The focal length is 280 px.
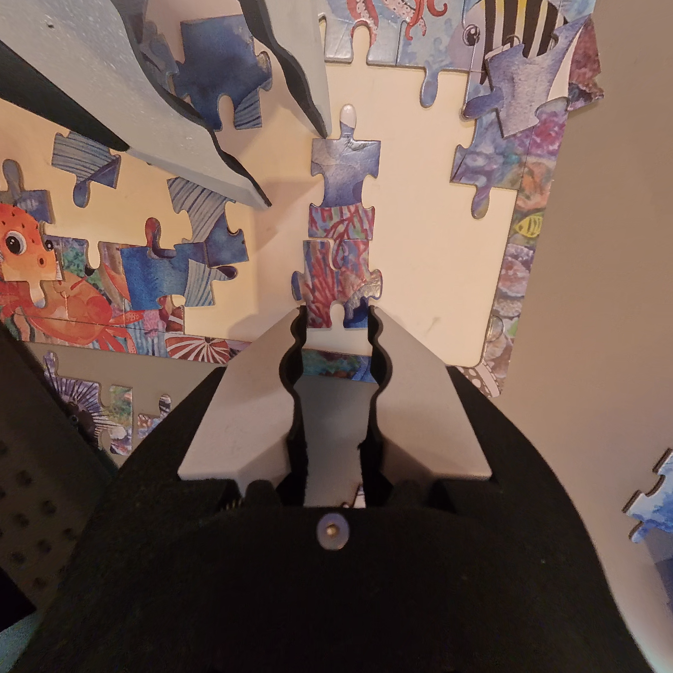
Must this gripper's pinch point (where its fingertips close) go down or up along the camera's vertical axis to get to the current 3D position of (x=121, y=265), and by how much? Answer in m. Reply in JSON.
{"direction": "up", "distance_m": 0.025}

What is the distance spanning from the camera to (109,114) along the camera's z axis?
82 mm

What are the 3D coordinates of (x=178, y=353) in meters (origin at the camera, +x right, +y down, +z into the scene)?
(-0.093, 0.010, 0.167)

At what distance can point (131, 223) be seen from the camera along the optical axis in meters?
0.154

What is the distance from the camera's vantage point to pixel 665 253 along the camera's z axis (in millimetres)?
143

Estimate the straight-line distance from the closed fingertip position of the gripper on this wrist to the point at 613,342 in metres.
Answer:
0.150

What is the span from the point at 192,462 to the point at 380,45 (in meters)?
0.186

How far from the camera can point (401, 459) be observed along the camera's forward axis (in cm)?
6.8

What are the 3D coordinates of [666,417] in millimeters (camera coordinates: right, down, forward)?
(186, 45, 159)

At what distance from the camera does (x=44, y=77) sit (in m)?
0.070

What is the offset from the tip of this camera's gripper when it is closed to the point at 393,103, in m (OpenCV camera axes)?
(0.027, -0.098, -0.016)

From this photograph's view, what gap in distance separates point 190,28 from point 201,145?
88 mm

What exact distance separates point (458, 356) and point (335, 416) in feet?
0.260

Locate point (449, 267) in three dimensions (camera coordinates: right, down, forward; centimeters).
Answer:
(6.0, -3.7, 15.0)

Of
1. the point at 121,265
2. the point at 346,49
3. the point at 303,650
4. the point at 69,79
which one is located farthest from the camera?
the point at 121,265

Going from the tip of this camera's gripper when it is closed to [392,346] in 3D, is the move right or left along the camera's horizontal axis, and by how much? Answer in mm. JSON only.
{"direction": "right", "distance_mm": 20}

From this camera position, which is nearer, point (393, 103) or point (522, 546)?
point (522, 546)

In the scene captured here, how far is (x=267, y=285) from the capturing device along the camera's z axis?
0.157 m

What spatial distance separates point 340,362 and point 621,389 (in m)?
0.157

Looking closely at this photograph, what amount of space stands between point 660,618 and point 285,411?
0.298 m

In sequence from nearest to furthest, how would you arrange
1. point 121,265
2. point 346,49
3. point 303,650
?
point 303,650 → point 346,49 → point 121,265

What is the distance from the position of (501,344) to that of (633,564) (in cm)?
17.0

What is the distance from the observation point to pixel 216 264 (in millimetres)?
156

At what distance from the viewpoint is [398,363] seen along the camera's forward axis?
3.73 inches

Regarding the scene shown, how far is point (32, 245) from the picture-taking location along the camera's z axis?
15.8 centimetres

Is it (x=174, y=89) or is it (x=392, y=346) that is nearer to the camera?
(x=392, y=346)

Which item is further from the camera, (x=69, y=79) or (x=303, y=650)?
(x=69, y=79)
